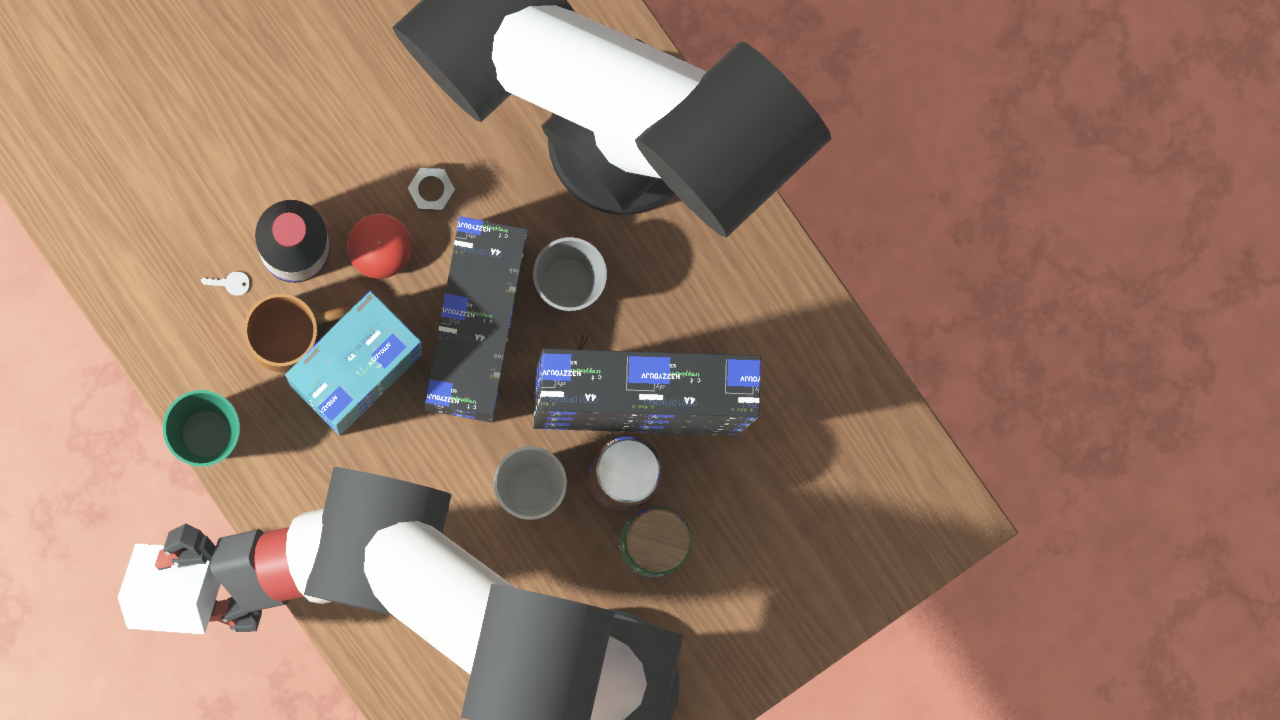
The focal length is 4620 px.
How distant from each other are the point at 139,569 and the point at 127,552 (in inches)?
37.05

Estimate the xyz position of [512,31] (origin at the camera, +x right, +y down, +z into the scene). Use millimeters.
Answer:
(-106, -274, 3850)

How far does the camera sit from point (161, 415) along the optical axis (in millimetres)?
4332

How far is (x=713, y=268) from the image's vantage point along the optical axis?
436.5 cm

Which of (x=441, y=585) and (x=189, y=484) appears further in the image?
(x=189, y=484)

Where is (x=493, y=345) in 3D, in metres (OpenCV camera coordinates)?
(-0.135, -0.013, 4.248)

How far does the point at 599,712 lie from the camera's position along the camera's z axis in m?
4.002

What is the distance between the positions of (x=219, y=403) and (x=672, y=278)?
446 mm

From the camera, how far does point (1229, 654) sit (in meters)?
5.160

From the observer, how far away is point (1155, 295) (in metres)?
5.185

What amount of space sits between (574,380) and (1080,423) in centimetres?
124.2

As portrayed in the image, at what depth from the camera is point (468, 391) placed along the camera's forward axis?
4244 millimetres

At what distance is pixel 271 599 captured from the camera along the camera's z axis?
413.7 centimetres

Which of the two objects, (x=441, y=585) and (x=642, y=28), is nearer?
(x=441, y=585)

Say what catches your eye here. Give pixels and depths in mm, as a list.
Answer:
- jar [655,541]: 4229 mm

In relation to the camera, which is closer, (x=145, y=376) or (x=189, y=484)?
(x=145, y=376)

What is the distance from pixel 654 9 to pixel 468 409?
3.447ft

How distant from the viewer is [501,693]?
3.853 m
